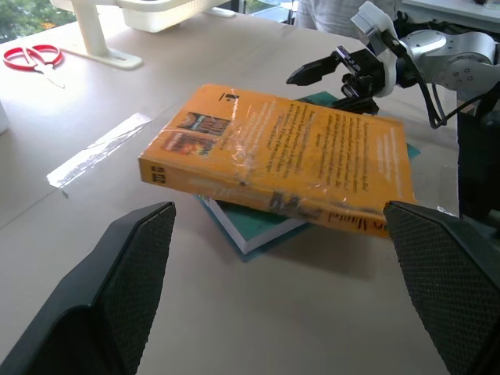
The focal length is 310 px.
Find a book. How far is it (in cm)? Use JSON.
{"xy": [308, 162], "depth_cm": 27.1}
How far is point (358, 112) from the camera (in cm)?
38.5
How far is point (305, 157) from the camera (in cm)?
27.6
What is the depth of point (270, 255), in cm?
26.6
